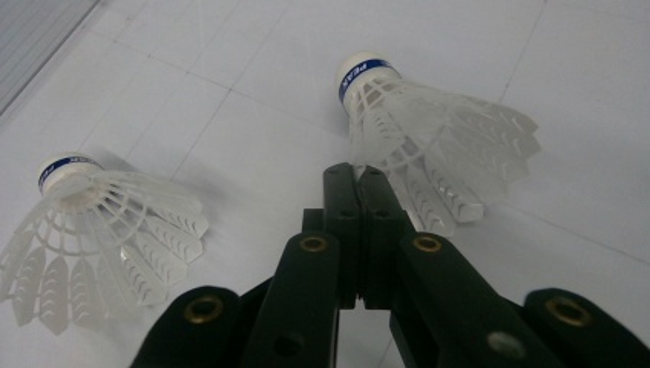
Prompt: How far into the scene is the spot at x=590, y=339, counting from the camera? Tell me briefly.
Response: 51 millimeters.

Prompt: How far into the scene is the spot at x=200, y=59, counting from the camera? Tell me briefly.
Response: 181 millimeters.

Prompt: How far into the scene is the spot at x=342, y=220, counting from the camera? Tell me briefly.
Response: 82 millimeters.

Prompt: How far into the scene is the spot at x=503, y=192, counting from the camera? Tell me briefly.
Response: 124 millimeters.

Prompt: How far into the scene is the spot at x=359, y=223, counting from the camera? Tell me briefly.
Response: 82 millimeters.

Prompt: How far into the scene is the spot at x=97, y=339, counting from the camera? Tell me briefly.
Response: 140 millimeters.

Prompt: distance from the spot at x=590, y=339 to the spot at x=459, y=289? Tell me briefly.
Response: Estimated: 20 millimeters.

